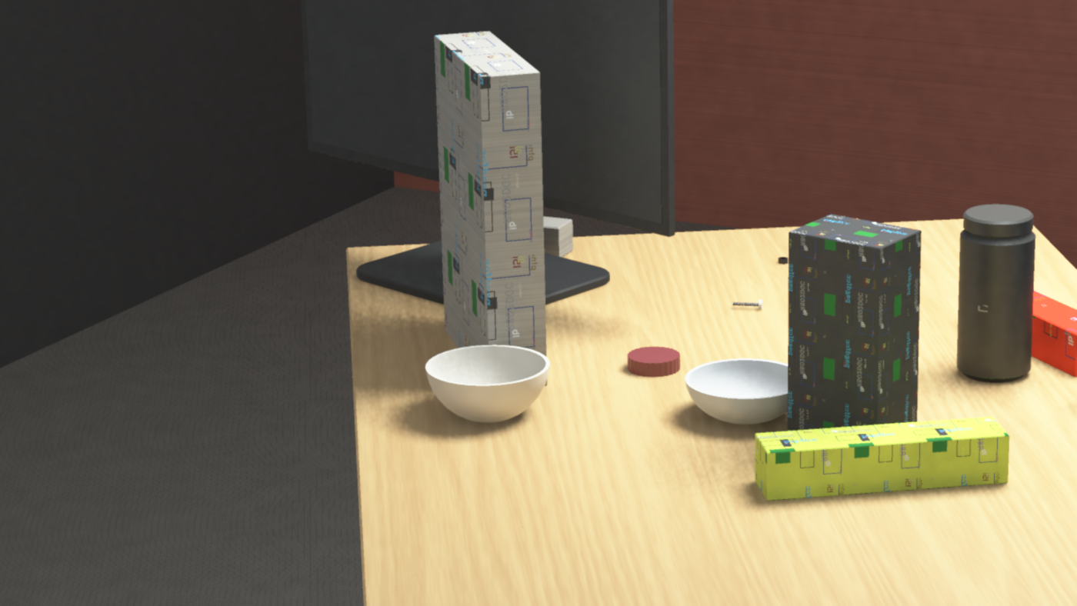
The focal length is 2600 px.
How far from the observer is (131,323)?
18.289ft

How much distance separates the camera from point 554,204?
8.199 ft

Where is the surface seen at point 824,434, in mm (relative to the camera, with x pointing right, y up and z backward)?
(225, -103, -2048)

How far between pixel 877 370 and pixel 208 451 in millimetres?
2885

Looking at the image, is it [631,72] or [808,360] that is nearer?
[808,360]

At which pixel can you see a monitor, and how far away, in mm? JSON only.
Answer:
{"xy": [581, 109], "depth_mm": 2442}

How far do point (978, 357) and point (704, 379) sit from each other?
24.4cm

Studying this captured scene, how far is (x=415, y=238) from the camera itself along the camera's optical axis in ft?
20.155

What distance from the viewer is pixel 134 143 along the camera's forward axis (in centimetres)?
561.5

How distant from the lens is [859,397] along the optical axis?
2.104 metres

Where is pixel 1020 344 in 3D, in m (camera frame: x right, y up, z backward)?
(0.419, -0.036, -2.261)

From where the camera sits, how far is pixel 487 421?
2.201m

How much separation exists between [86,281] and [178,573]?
4.538ft

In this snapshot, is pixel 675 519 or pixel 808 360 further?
pixel 808 360

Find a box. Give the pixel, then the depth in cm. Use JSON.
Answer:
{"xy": [852, 324], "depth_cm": 209.0}

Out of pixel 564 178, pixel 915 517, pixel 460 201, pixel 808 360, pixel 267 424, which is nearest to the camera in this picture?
pixel 915 517

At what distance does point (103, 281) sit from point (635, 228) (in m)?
3.313

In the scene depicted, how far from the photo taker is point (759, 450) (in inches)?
80.30

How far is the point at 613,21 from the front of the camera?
93.93 inches
